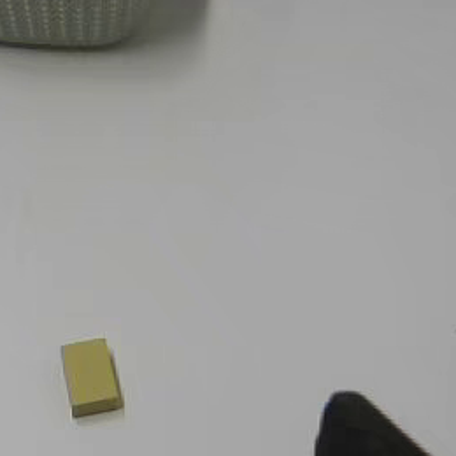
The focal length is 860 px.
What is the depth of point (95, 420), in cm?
37.4
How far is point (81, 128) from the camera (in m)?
0.485
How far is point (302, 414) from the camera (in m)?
0.377
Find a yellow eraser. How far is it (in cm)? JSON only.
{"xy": [88, 365], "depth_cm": 37.8}
